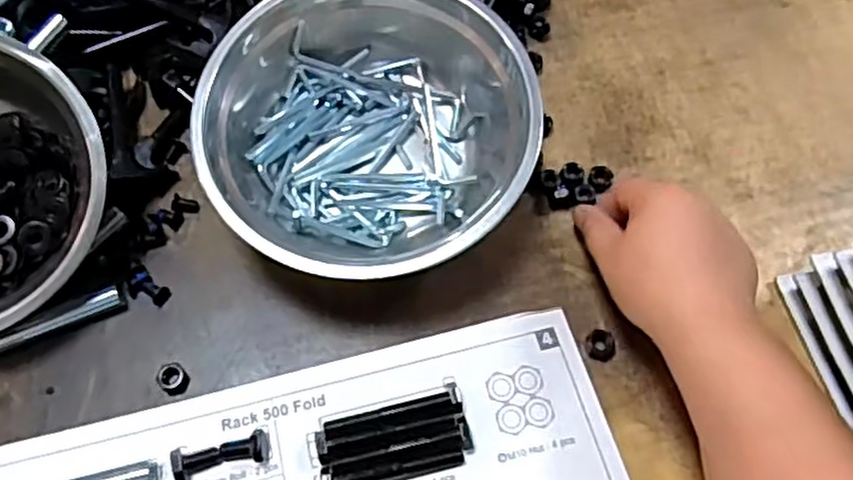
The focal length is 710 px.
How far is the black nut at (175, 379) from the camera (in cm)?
43.4
